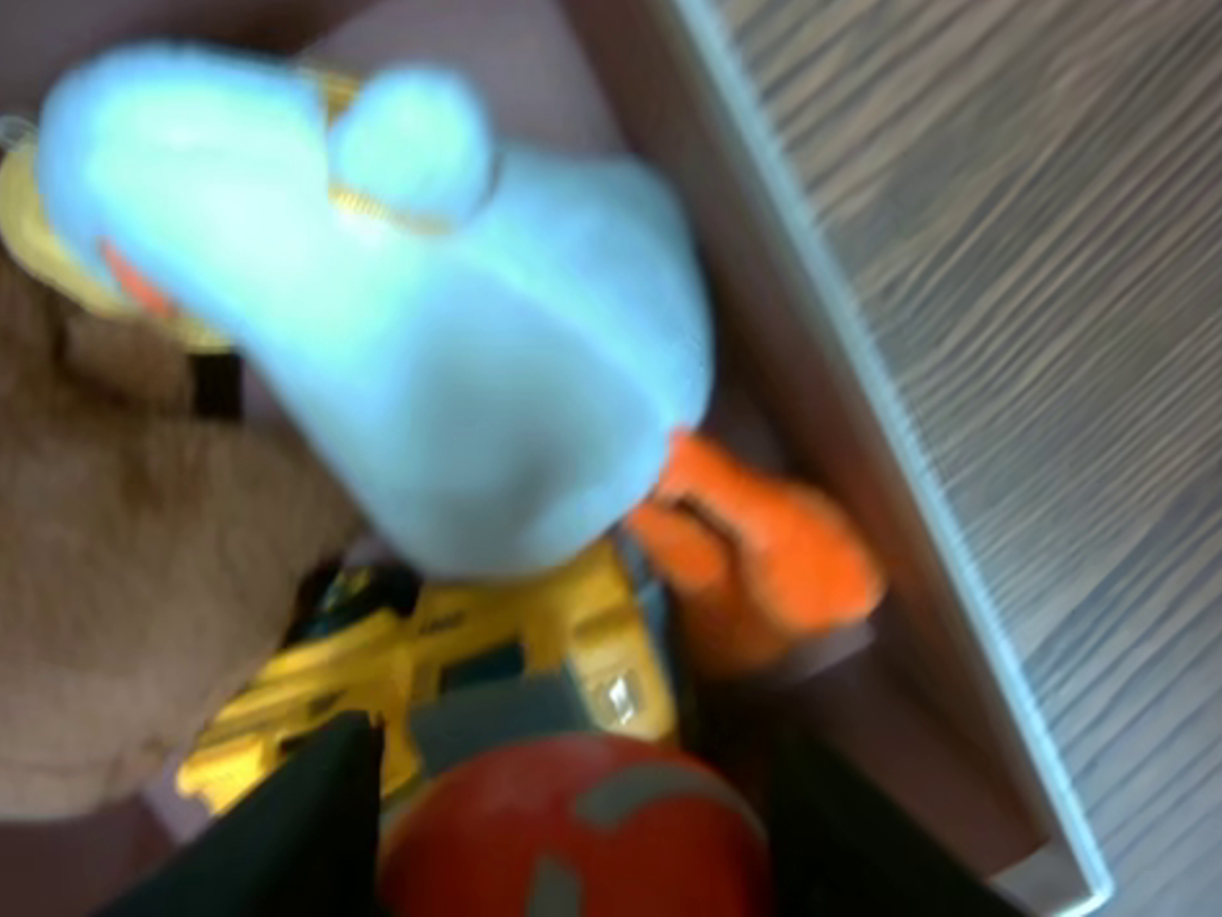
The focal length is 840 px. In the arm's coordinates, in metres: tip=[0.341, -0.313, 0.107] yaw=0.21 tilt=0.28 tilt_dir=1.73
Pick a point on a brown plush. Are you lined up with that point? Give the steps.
Brown plush: at (34, 543)
Where the gripper would land: (574, 751)
Offset right in the image ~ -0.082 m
Offset up in the image ~ 0.013 m
Image right, in the arm's axes = (cos(yaw), sin(yaw)) = (cos(0.21), sin(0.21)) = (0.978, 0.208)
Image up, in the arm's axes = (-sin(yaw), cos(yaw)) = (-0.208, 0.978)
Move = offset right * image right + offset up * image up = -0.082 * (0.978, 0.208) + 0.013 * (-0.208, 0.978) = (-0.083, -0.004) m
Goal = tip + move = (0.341, -0.313) + (-0.083, -0.004) = (0.258, -0.317) m
Length of the move = sqrt((-0.083)**2 + (-0.004)**2) = 0.083 m
Lined up (within 0.02 m)? 0.083 >= 0.02, so no
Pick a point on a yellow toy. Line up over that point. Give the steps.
Yellow toy: at (515, 659)
Where the gripper would land: (574, 751)
Offset right in the image ~ -0.010 m
Offset up in the image ~ -0.014 m, after correcting for the viewing angle (in raw pixels, the point is above the landing spot)
Image right, in the arm's axes = (cos(yaw), sin(yaw)) = (cos(0.21), sin(0.21)) = (0.978, 0.208)
Image up, in the arm's axes = (-sin(yaw), cos(yaw)) = (-0.208, 0.978)
Move = offset right * image right + offset up * image up = -0.010 * (0.978, 0.208) + (-0.014) * (-0.208, 0.978) = (-0.007, -0.016) m
Goal = tip + move = (0.341, -0.313) + (-0.007, -0.016) = (0.334, -0.329) m
Length of the move = sqrt((-0.007)**2 + (-0.016)**2) = 0.017 m
Lined up to begin with (within 0.02 m)? 0.017 < 0.02, so yes
